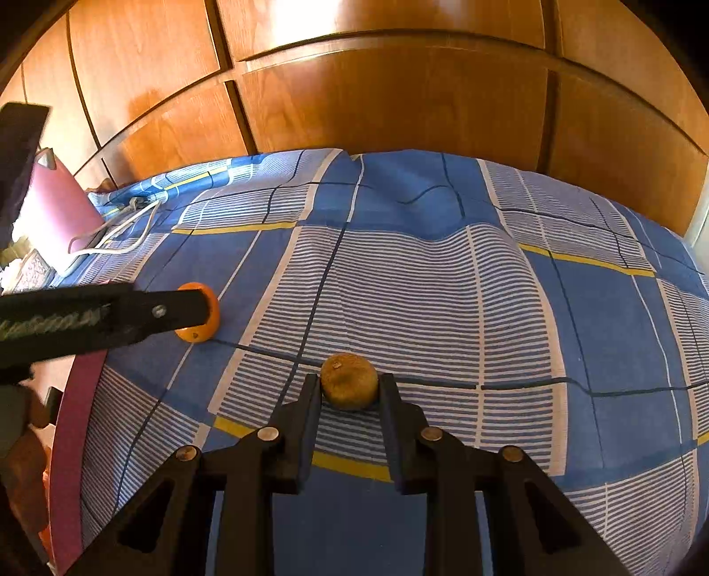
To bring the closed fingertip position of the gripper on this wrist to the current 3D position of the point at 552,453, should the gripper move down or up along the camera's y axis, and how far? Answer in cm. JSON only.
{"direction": "down", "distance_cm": 2.7}

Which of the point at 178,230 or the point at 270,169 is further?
the point at 270,169

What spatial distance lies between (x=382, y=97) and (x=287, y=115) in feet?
0.39

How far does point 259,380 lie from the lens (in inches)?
5.37

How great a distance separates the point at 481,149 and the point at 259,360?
0.32 m

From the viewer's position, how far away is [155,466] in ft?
0.34

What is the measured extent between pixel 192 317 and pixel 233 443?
6.6cm

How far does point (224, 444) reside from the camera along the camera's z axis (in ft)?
0.38

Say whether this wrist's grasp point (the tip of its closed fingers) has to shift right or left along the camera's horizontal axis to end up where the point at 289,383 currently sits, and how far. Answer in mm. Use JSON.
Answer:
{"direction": "left", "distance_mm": 31}

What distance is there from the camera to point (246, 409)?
4.97 inches

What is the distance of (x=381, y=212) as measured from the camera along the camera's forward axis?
204 millimetres

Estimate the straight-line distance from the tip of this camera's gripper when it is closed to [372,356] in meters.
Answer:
0.02

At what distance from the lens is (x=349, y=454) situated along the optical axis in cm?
10.7

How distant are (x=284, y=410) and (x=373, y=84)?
321 millimetres

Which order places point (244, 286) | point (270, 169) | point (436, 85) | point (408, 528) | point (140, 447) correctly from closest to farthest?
point (408, 528) < point (140, 447) < point (244, 286) < point (436, 85) < point (270, 169)

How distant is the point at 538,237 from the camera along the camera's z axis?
0.17 m

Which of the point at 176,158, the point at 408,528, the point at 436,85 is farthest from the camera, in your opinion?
the point at 176,158

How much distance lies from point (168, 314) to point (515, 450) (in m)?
0.14

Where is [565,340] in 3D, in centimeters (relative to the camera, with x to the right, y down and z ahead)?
(11.4, 1.6, 10.9)

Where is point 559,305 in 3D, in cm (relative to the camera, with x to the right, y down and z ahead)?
(13.1, -0.2, 13.3)

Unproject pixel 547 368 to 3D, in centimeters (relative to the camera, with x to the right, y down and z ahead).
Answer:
(9.5, 2.8, 10.2)

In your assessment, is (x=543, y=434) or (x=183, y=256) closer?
(x=543, y=434)

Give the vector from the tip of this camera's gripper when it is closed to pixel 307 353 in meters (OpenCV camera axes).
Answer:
(-0.023, -0.013, 0.014)

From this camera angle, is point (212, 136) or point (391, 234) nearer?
point (391, 234)

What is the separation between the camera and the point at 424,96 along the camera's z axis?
226 millimetres

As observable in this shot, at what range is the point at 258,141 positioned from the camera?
12.16 inches

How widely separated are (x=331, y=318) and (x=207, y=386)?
0.273ft
